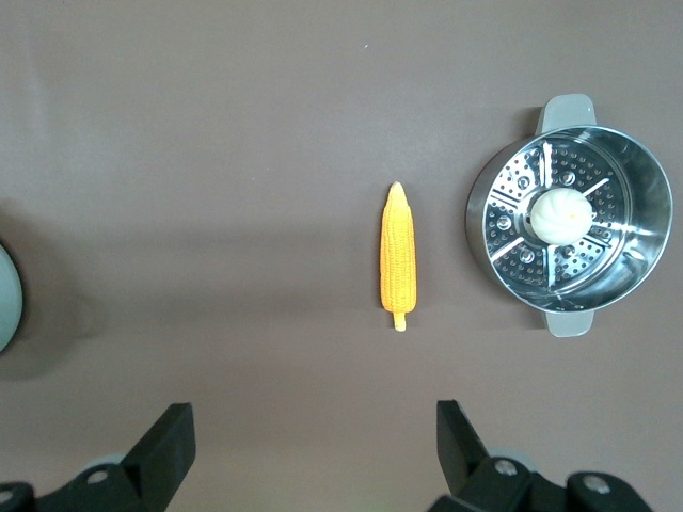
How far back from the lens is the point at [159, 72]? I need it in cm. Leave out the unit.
55.2
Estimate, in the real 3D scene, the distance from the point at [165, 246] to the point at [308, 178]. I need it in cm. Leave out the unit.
23.0
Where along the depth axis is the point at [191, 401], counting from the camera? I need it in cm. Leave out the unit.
63.7
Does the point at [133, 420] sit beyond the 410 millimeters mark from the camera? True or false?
True.
